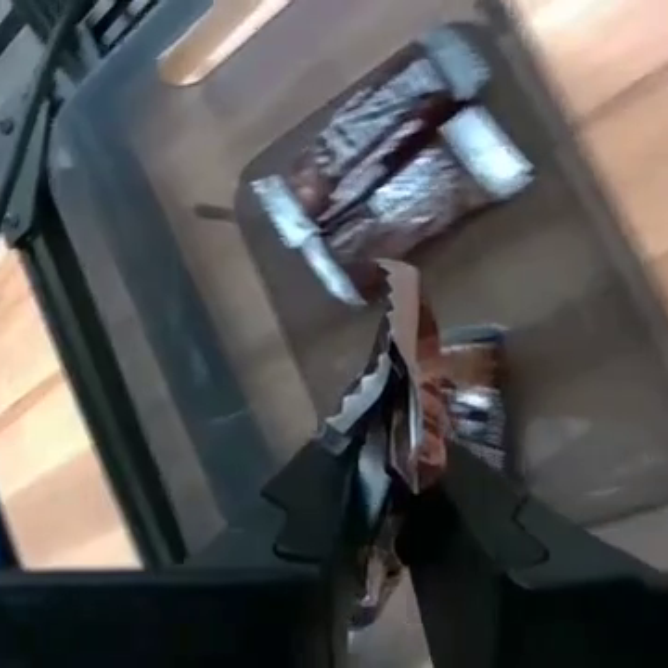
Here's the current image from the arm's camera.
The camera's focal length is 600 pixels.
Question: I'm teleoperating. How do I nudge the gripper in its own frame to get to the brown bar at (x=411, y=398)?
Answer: right by 3 mm, then up by 18 mm, then back by 19 mm

